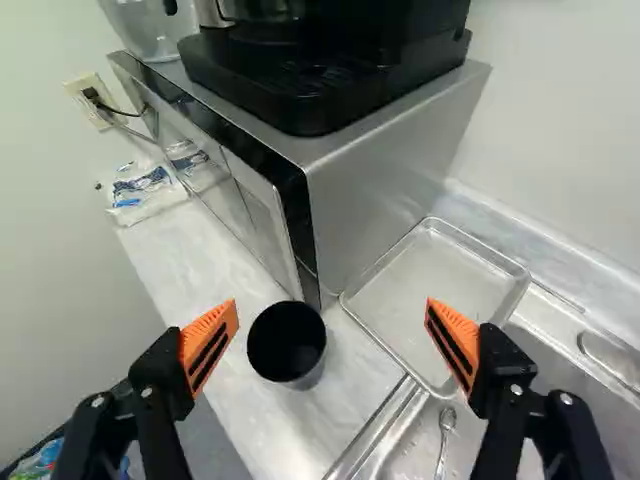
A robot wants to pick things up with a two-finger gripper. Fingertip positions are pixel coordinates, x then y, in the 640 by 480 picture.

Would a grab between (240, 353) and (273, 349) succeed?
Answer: Yes

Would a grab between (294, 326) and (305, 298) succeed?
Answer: No

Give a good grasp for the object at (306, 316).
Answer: [[290, 357], [297, 408]]

